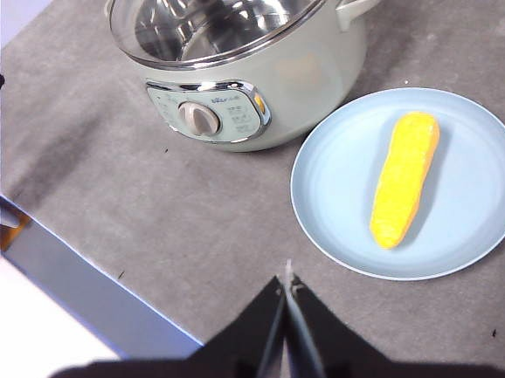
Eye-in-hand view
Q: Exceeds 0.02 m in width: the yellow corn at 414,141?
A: Yes
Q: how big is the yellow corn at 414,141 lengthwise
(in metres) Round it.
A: 0.13 m or so.
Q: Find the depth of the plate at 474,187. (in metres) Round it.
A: It's 0.35 m away.
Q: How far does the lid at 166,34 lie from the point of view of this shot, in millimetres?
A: Estimated at 433 mm.
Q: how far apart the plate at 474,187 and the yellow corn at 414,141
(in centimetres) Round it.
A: Looks like 7 cm.
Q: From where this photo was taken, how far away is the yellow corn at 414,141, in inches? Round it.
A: Approximately 14 in.
